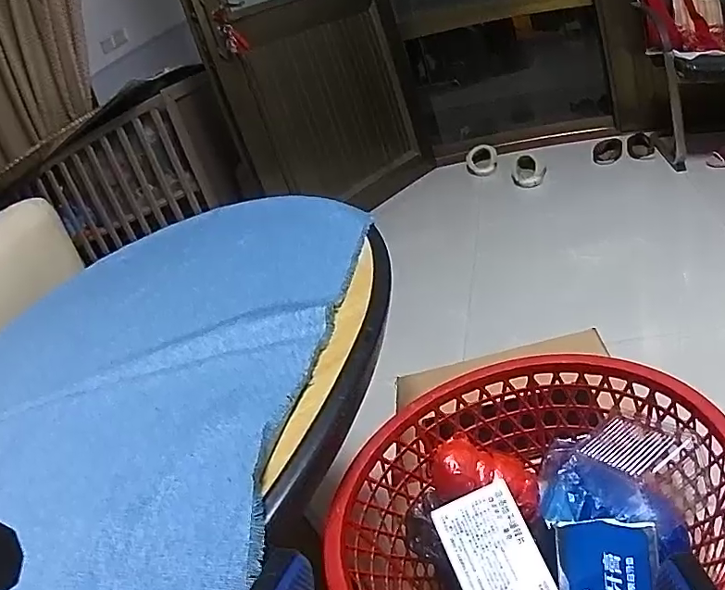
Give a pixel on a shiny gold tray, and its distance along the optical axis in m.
There isn't a shiny gold tray in this view.
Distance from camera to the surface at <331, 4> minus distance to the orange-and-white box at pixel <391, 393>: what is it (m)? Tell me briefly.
I can't spot any orange-and-white box.
Locate the round table and estimate the distance from the camera (m).
<368, 306>, 0.44 metres
Please determine whether the white carton is closer to the camera than the surface at <352, 186>.
yes
How far off is the surface at <226, 110> from the surface at <303, 126> (m)? Tell me briefly.
About 0.34 metres, straight-line.
If I'm looking through this camera, how far away is the surface at <60, 72> (m)? Tell me briefly.
It's roughly 2.83 metres from the lens.
Give a pixel on the blue toothpaste box, and its distance along the optical axis in m.
<609, 583>, 0.26 metres
